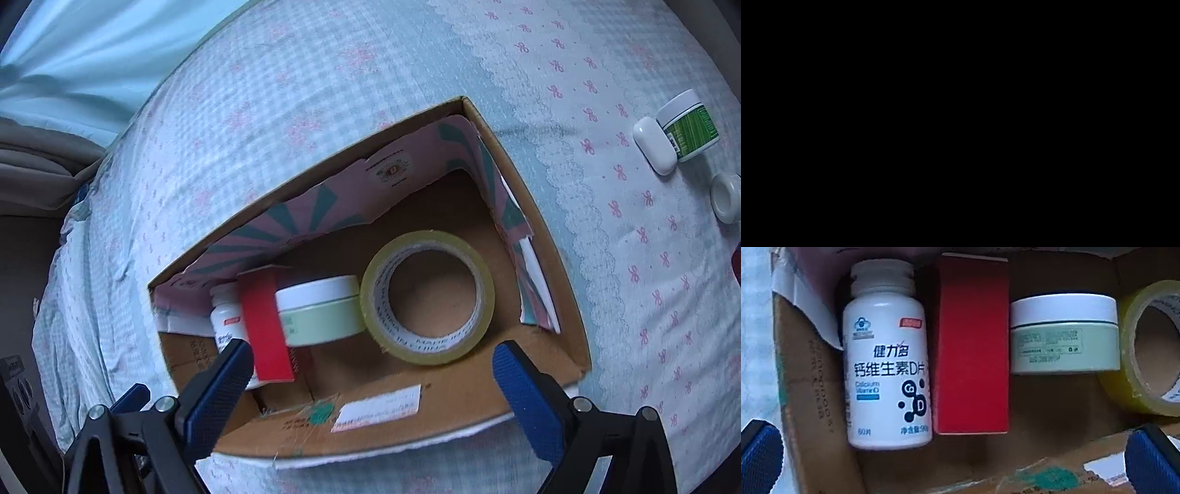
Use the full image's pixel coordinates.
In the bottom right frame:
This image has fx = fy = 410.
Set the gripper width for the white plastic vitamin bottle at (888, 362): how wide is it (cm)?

about 4.6 cm

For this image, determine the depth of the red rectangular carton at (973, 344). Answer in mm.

about 224 mm

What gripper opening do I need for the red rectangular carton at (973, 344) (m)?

about 0.042 m

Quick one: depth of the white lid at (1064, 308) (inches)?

about 8.4 in

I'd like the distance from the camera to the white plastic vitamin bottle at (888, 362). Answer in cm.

about 20.8 cm

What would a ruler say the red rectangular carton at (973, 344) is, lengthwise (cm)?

about 10.0 cm

